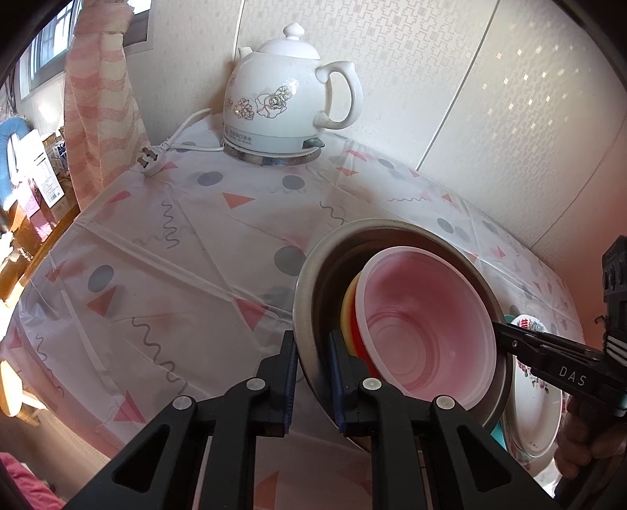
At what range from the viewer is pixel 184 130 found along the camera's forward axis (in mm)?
310

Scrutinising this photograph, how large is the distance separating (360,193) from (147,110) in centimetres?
55.4

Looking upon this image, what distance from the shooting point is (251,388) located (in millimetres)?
74

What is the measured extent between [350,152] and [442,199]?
177mm

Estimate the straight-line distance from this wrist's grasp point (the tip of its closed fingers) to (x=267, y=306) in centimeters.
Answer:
6.5

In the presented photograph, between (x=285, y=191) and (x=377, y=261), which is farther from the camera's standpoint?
(x=285, y=191)

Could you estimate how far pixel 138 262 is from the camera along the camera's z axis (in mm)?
176

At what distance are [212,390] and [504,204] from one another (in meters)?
0.59

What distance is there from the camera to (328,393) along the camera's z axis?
9.9 cm

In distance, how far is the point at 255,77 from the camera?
0.668 feet

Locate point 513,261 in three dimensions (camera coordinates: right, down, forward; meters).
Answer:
(0.371, -0.024, 0.329)

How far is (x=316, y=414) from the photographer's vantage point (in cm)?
14.8

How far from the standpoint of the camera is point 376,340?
0.17m

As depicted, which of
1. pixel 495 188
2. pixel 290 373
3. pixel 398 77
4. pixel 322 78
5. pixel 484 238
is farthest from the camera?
pixel 495 188

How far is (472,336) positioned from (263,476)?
177 millimetres

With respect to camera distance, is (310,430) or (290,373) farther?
(310,430)

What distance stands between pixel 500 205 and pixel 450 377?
459mm

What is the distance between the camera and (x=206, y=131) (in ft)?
1.05

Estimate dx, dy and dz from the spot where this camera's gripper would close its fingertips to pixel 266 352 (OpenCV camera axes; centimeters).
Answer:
(-3.2, 2.1, 3.4)

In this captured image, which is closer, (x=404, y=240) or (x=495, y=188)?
(x=404, y=240)

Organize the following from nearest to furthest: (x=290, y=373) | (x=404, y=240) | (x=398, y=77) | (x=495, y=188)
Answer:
1. (x=290, y=373)
2. (x=404, y=240)
3. (x=398, y=77)
4. (x=495, y=188)

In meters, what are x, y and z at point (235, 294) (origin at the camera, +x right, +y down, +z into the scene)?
(-0.060, 0.016, 0.183)

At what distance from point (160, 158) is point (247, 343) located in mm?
250

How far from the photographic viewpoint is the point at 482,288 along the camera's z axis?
0.17m

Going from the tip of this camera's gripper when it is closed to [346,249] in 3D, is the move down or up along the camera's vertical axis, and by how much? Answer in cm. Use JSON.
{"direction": "up", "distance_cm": 5.1}

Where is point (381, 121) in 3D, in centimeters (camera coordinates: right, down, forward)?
(12.2, -27.0, 35.1)

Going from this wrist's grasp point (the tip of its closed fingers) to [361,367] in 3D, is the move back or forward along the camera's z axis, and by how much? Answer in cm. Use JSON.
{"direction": "back", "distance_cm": 4.0}
